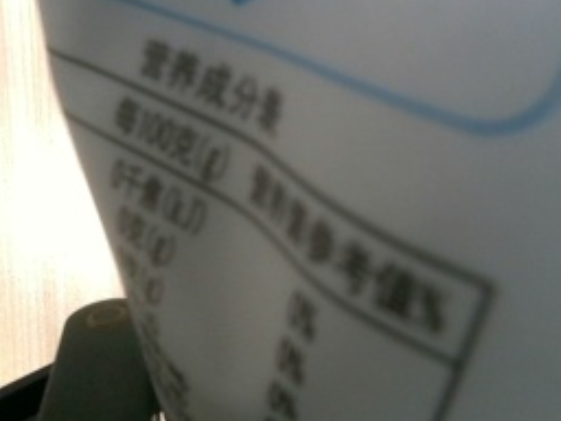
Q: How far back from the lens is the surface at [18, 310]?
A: about 6.2 inches
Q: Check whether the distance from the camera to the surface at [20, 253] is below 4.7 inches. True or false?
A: false
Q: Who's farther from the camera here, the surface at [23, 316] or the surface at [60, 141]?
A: the surface at [60, 141]
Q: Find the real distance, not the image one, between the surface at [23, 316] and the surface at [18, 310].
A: about 0.1 inches
